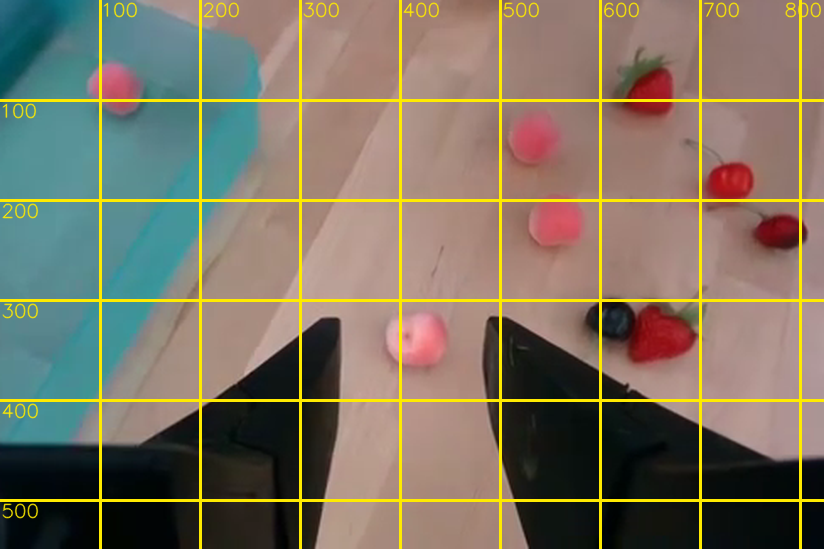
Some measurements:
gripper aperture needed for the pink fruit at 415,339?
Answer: about 3.3 centimetres
